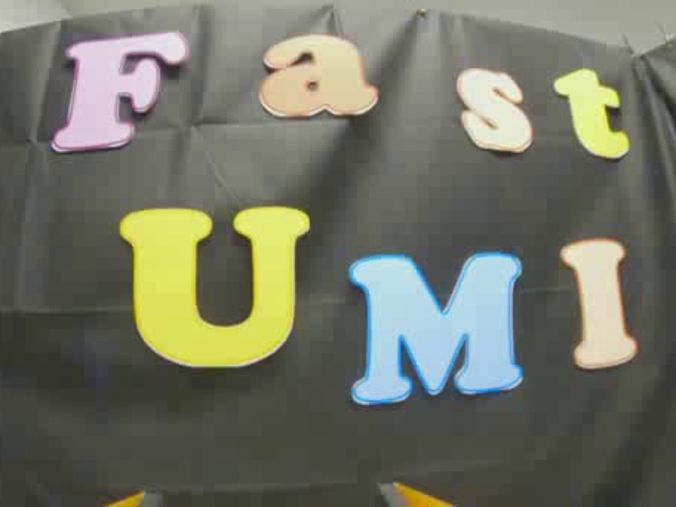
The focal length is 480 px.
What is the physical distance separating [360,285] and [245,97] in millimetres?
524

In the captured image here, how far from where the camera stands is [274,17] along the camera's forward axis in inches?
41.08

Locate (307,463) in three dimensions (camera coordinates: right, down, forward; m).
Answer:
(-0.048, 0.466, 0.845)

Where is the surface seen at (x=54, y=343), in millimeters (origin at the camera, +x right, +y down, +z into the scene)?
(-557, 197, 796)

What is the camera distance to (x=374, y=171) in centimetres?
97.7

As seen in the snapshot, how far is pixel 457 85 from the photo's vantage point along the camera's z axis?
3.450 ft

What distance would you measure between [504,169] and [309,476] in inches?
33.78

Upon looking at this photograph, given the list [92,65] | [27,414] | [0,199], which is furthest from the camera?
[92,65]

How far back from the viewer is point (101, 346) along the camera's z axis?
815mm

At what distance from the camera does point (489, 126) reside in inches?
41.25

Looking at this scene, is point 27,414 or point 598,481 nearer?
point 27,414

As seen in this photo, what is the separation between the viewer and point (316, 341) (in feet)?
2.914

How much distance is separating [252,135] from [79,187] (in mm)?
387

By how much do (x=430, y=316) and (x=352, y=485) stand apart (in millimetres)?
419

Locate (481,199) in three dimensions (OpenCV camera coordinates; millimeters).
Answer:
(316, -136, 1002)

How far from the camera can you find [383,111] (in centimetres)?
100.4

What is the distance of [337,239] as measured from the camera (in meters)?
0.936

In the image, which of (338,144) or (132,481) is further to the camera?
(338,144)

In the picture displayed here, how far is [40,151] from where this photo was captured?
876 millimetres

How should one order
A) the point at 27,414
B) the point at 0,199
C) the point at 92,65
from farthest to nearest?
the point at 92,65, the point at 0,199, the point at 27,414

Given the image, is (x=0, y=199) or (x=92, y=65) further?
(x=92, y=65)

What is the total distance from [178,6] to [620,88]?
1277 millimetres

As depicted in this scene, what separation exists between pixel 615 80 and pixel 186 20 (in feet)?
4.043
